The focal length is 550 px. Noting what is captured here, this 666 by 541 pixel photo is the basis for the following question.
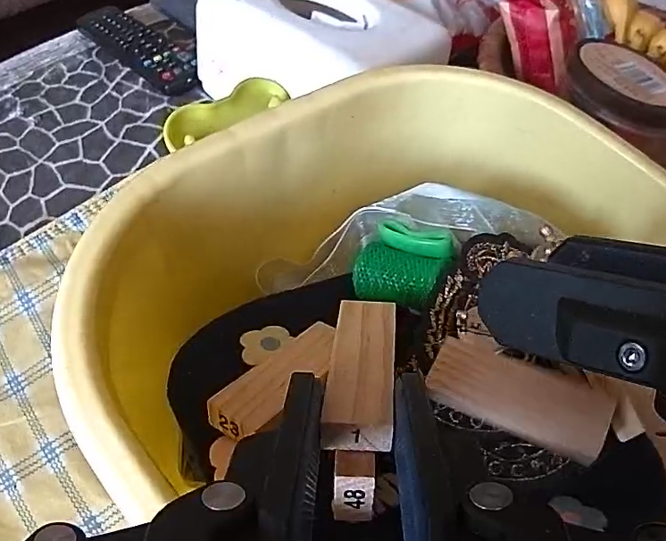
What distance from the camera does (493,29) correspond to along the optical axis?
42.1cm

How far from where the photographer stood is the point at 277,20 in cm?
33.9

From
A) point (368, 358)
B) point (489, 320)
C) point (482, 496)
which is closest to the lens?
point (482, 496)

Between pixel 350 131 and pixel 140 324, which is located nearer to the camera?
pixel 140 324

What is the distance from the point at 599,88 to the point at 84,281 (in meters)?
0.324

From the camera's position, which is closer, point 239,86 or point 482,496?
point 482,496

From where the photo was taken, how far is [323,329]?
0.563ft

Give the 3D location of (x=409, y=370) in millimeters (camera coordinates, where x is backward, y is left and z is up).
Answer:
(-156, -22, -29)

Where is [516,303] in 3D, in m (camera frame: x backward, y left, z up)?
(-0.108, -0.037, -0.007)

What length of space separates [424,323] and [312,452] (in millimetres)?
76

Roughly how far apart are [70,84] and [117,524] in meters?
0.385

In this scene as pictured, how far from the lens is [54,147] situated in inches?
15.32

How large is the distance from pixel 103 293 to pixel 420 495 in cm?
9.7

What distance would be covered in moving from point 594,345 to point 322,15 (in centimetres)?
32.9

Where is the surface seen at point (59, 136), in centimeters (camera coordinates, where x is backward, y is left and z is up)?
(-39.9, 22.2, 10.6)

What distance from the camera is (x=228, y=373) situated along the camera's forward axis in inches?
6.46

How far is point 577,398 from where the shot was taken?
13.4cm

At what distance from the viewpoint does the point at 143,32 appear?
0.467 metres

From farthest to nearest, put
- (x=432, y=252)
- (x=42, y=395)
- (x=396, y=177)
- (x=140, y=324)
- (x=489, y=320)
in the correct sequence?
(x=42, y=395) > (x=396, y=177) > (x=432, y=252) > (x=140, y=324) > (x=489, y=320)

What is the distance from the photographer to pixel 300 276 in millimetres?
213

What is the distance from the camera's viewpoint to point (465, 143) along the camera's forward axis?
0.747ft

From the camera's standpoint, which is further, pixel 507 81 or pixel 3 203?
pixel 3 203

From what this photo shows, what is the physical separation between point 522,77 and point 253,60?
22.0cm
